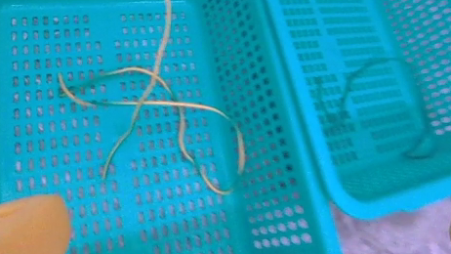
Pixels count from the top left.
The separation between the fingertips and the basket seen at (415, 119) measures forty-three centimetres.
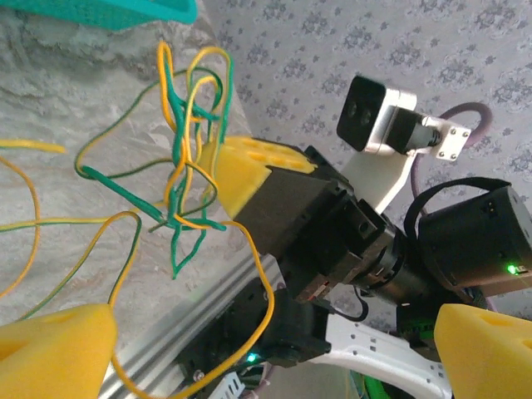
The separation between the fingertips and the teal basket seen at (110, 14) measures thirty-seven centimetres.
